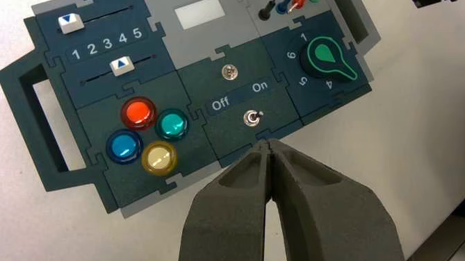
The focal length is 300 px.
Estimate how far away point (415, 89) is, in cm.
47.8
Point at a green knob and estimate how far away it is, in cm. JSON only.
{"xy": [324, 64], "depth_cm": 32.2}
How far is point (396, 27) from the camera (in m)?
0.490
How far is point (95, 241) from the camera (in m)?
0.335
